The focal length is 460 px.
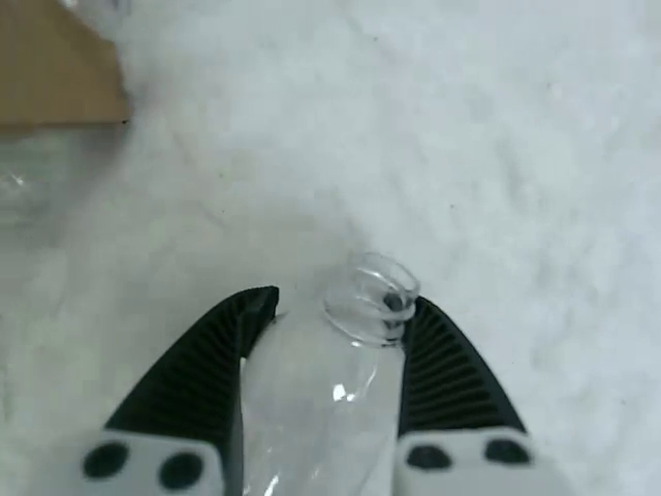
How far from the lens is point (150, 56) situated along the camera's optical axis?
0.464 ft

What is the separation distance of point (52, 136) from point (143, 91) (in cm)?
3.4

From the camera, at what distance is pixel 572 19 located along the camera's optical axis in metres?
0.13

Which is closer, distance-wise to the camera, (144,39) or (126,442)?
(126,442)

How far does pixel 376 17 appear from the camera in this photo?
0.13m

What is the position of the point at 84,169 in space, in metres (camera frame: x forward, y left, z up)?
(0.151, 0.082, 0.025)

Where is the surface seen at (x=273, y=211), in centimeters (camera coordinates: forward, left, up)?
(14.9, 2.1, 1.2)

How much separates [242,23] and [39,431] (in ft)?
0.54

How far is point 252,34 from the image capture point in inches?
5.40

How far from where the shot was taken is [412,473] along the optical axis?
2.91 inches

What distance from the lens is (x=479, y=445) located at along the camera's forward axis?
7.9 centimetres

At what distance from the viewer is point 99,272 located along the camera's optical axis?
158 millimetres

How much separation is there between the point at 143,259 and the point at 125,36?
6.9 centimetres

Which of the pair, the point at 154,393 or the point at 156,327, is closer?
the point at 154,393

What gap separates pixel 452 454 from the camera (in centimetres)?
7.7

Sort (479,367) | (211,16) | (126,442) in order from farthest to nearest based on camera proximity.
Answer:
(211,16)
(479,367)
(126,442)

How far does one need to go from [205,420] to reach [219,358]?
1.8cm
